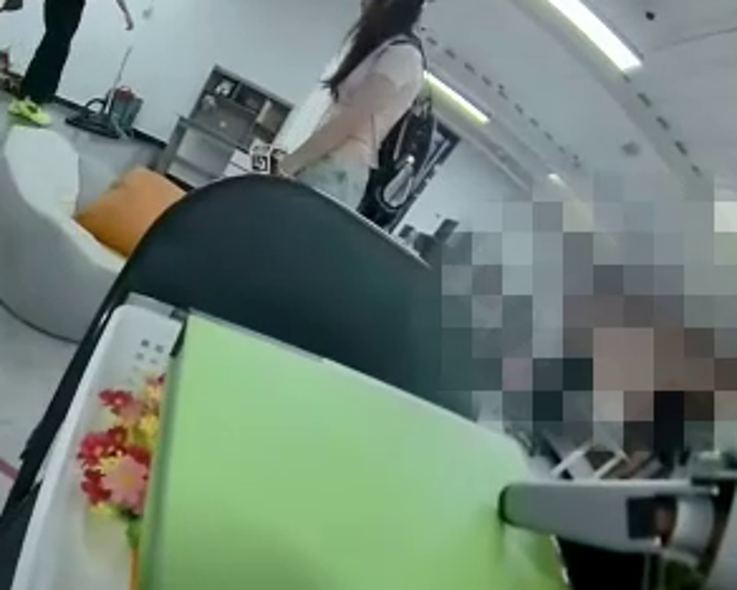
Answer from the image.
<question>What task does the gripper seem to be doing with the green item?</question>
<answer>It seems to be handling the green folder-like item at the white basket, either putting it in or taking it out.</answer>
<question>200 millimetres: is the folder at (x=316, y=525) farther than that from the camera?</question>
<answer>No</answer>
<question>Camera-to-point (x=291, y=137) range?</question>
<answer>4114 millimetres</answer>
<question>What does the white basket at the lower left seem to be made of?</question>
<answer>It seems to be made of plastic.</answer>
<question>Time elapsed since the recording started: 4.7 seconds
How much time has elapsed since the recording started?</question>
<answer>4.7 seconds</answer>
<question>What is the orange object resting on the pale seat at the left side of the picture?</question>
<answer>A cushion</answer>
